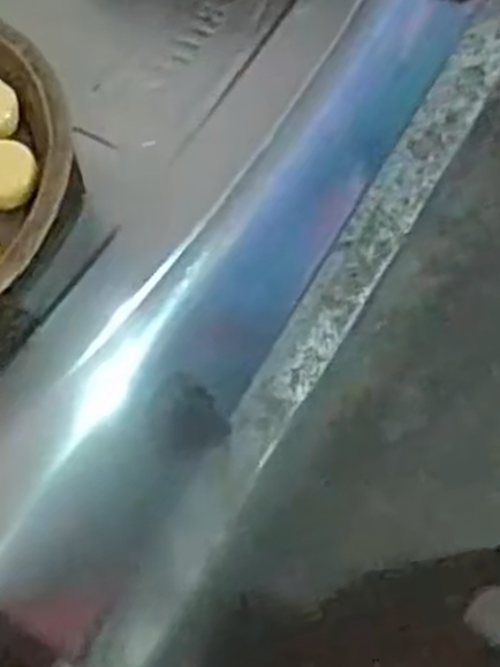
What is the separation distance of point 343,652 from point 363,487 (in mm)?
184

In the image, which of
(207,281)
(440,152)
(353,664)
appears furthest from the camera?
(353,664)

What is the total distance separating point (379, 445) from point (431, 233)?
0.275m

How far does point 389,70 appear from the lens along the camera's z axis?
68.1 cm

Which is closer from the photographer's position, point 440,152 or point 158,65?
point 158,65

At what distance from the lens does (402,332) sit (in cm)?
112.3

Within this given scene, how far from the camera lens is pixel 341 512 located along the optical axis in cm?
106.7

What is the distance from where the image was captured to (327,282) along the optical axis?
0.647 metres

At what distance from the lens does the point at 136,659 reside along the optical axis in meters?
0.543

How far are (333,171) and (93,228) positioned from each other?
18.6cm

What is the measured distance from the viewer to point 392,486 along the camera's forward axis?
1088mm

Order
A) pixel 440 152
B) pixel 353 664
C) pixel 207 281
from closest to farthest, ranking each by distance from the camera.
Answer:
1. pixel 207 281
2. pixel 440 152
3. pixel 353 664

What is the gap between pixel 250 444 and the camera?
1.971 feet

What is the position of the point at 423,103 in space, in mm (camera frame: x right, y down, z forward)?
(136, -181, 715)

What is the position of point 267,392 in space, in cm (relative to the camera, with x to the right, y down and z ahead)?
(1.2, 3.9, 61.2)

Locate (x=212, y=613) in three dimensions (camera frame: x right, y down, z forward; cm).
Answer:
(-4.1, 30.0, 99.7)

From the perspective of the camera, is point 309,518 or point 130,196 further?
point 309,518

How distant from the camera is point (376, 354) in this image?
3.664ft

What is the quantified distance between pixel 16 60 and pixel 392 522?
73.4 cm

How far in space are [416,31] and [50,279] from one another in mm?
353

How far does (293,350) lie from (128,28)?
24.6 centimetres

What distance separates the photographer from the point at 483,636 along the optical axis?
3.266ft

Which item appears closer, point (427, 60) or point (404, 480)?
point (427, 60)
